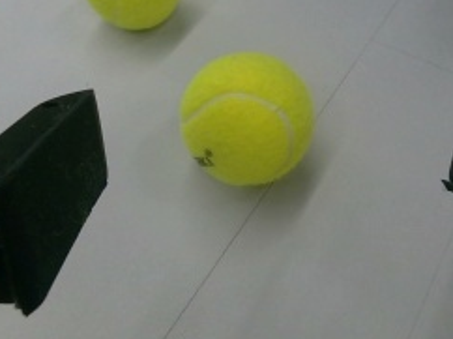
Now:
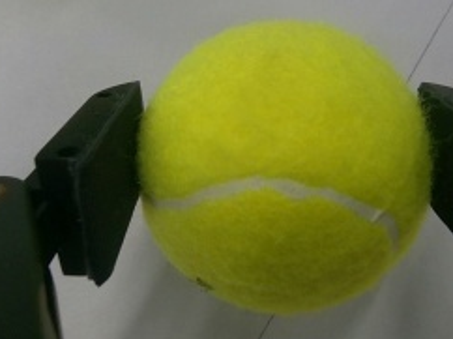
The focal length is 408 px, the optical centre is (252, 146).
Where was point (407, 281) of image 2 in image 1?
[323, 199]
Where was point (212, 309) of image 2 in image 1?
[213, 212]
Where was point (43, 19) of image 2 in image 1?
[133, 77]
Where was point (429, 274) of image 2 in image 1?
[336, 195]
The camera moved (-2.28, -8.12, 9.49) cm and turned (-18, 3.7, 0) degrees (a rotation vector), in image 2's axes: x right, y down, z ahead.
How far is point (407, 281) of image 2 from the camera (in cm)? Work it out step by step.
In image 1: (323, 199)
Lens distortion: small
Corrected for the turn = (323, 199) rotated by (18, -3.7, 0) degrees = (296, 70)
Parallax in y = 70 - 281 = -211 px
Pixels from centre = 70 - 146 = -76 px
Depth = (focal length * move down - pixels from centre * move ahead) / parallax = (408 * (-8.12) - (-76) * 9.49) / (-211) = (-3312.96 - (-721.24)) / (-211) = -2591.72 / (-211) = 12.3 cm
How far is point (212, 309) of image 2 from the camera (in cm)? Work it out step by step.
In image 1: (213, 212)
Lens distortion: small
Corrected for the turn = (213, 212) rotated by (18, -3.7, 0) degrees = (186, 83)
Parallax in y = 83 - 309 = -226 px
Pixels from centre = 83 - 146 = -63 px
Depth = (focal length * move down - pixels from centre * move ahead) / parallax = (408 * (-8.12) - (-63) * 9.49) / (-226) = (-3312.96 - (-597.87)) / (-226) = -2715.09 / (-226) = 12.0 cm
